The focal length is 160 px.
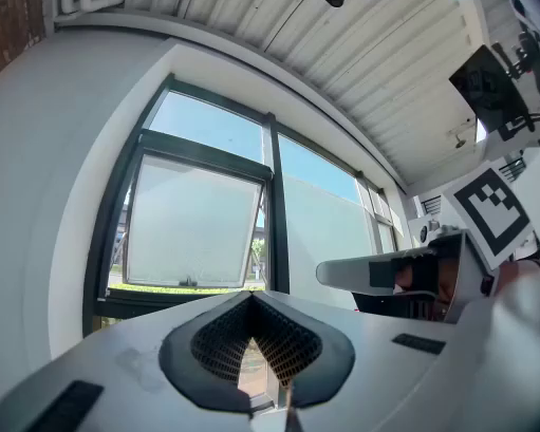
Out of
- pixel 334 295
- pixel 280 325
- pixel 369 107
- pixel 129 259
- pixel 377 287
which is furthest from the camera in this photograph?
pixel 369 107

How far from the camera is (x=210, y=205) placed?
0.958 metres

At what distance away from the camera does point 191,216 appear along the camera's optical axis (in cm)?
89.7

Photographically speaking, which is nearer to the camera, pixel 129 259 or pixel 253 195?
pixel 129 259

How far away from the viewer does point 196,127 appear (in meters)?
0.978

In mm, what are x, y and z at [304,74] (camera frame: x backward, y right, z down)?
(-1208, 370, -1317)

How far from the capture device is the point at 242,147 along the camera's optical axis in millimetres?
1171

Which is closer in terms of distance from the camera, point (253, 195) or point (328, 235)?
point (253, 195)

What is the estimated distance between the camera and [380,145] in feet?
6.848

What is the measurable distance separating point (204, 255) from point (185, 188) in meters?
0.441

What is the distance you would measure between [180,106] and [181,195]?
0.734 m

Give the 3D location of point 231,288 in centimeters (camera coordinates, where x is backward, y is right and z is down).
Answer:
(-105.0, -25.9, 52.0)

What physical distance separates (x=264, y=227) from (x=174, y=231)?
551 millimetres

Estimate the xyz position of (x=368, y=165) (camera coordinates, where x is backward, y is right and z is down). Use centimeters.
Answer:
(-212.8, 143.6, -72.0)

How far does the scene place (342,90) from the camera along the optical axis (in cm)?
136.1

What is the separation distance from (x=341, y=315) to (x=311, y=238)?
1.237m

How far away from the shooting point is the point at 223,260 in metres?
1.029

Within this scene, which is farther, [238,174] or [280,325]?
[238,174]

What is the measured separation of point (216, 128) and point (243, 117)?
334mm

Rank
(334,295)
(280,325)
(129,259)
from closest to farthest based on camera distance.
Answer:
(280,325) → (129,259) → (334,295)

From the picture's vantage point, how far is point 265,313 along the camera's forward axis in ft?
0.295

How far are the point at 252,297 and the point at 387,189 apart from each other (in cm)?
347.3

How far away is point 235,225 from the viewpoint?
1.057 m
